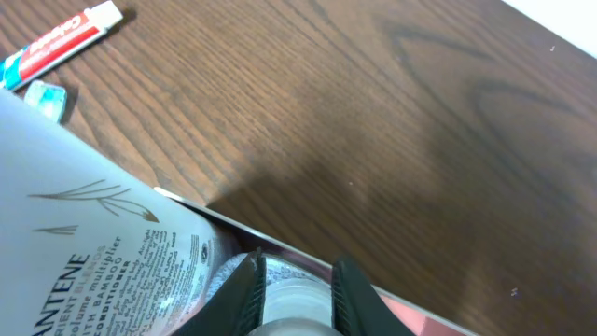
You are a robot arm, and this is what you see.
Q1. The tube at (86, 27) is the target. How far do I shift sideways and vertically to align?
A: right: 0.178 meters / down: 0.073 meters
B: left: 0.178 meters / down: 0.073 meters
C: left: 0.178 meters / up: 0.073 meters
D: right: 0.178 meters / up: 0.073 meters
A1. C

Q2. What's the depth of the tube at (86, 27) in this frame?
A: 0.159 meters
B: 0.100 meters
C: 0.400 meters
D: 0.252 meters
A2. D

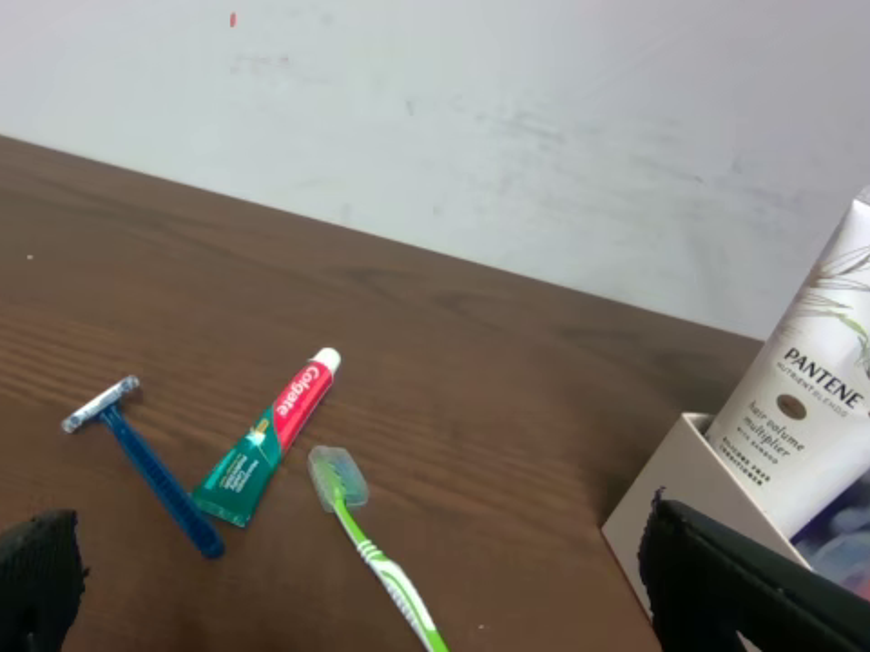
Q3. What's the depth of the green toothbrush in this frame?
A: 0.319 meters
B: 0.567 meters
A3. A

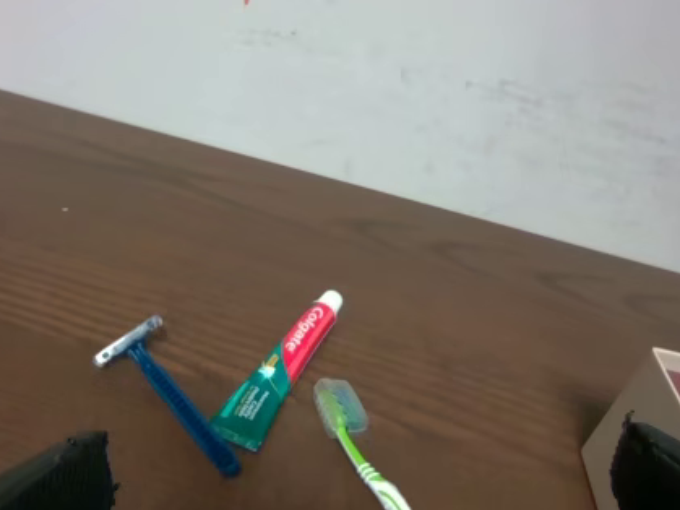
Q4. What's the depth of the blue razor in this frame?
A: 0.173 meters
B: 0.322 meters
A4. B

